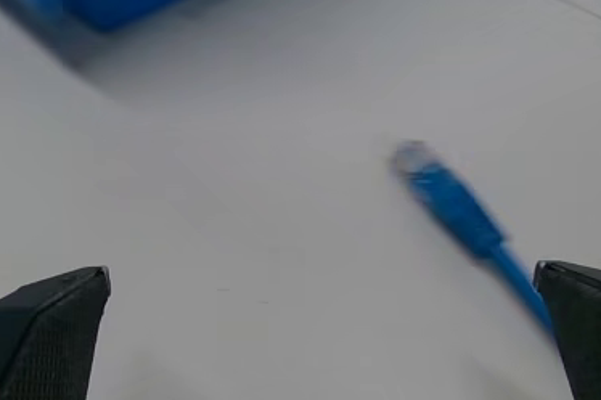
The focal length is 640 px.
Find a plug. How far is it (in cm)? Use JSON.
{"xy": [461, 209], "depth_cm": 16.5}
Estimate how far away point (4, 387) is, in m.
0.065
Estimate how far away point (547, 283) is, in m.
0.099
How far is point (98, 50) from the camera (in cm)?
22.0
